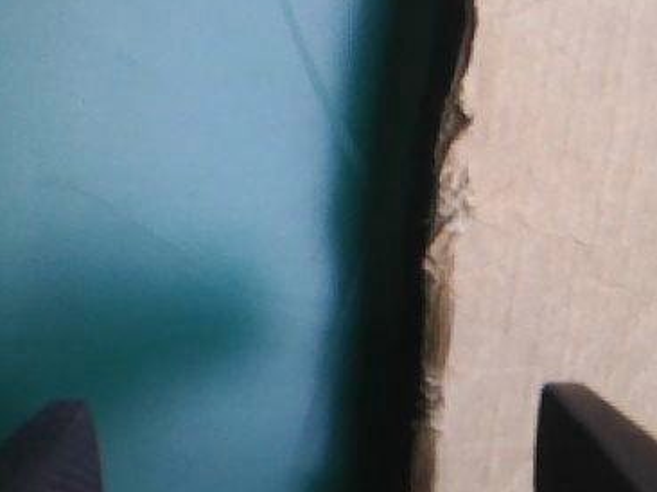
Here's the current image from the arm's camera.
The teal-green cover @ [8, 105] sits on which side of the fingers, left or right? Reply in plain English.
The teal-green cover @ [8, 105]? left.
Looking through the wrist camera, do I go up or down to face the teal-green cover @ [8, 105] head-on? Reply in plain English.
Looks like up.
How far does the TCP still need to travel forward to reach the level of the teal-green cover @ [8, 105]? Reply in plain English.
About 24 mm.
